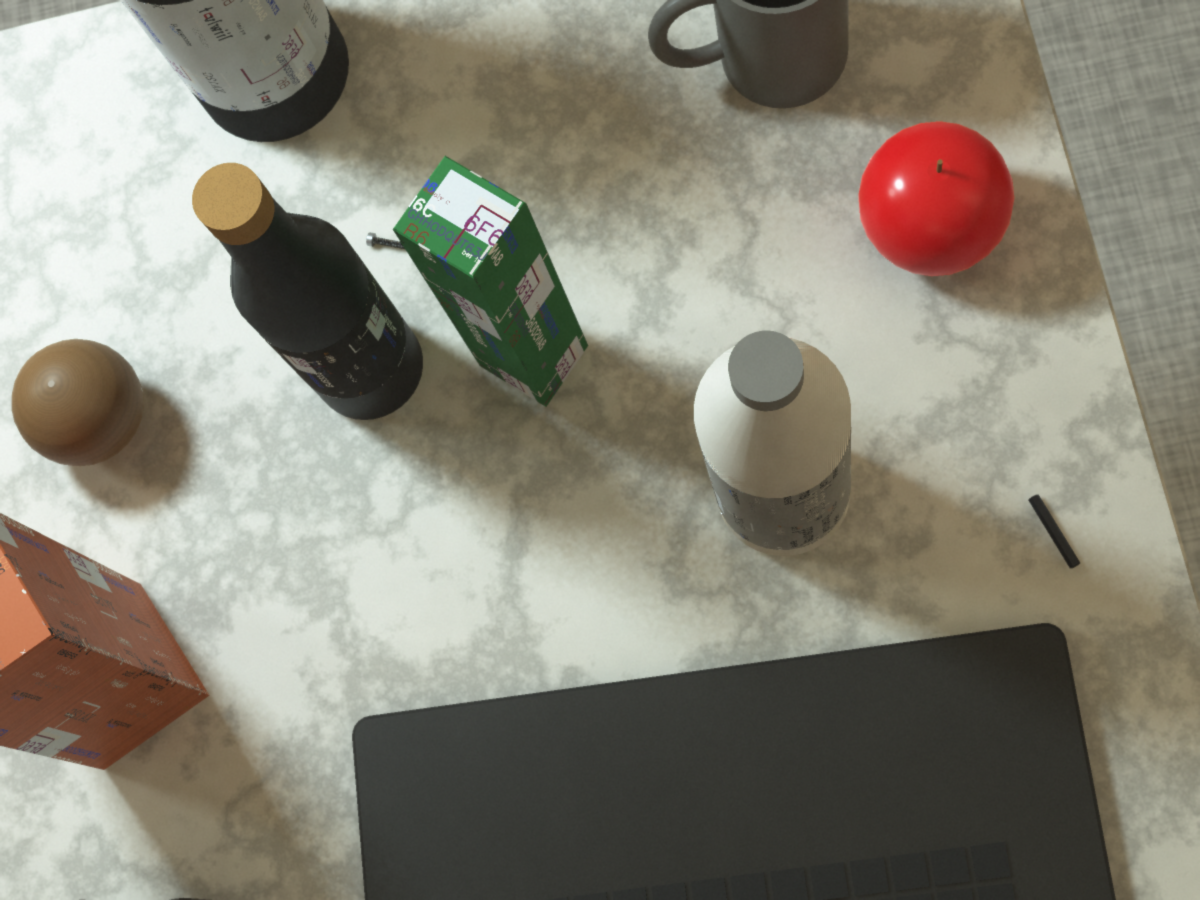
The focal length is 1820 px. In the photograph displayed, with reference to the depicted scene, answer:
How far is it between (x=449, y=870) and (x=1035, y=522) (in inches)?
13.21

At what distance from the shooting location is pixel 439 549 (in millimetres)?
939

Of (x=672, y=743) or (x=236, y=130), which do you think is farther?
(x=236, y=130)

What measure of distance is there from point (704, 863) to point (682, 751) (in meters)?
0.05

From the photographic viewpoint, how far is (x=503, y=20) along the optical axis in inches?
39.93

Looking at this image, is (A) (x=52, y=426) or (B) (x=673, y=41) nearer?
(A) (x=52, y=426)

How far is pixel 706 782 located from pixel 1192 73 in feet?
4.23

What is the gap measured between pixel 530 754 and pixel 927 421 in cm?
26.1

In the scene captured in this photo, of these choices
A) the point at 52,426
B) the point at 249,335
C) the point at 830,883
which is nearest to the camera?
the point at 830,883

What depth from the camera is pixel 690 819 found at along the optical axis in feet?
2.87

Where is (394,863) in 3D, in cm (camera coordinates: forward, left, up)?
(88.8, 10.0, -20.2)

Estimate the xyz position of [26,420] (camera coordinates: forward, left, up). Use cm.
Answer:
(92.5, 29.2, 1.5)

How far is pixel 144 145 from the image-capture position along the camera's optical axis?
3.358ft

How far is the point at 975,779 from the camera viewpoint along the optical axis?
86.2cm

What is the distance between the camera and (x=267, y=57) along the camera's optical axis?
3.060ft

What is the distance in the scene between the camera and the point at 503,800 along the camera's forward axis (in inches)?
35.00

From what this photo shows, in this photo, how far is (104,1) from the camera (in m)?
2.09
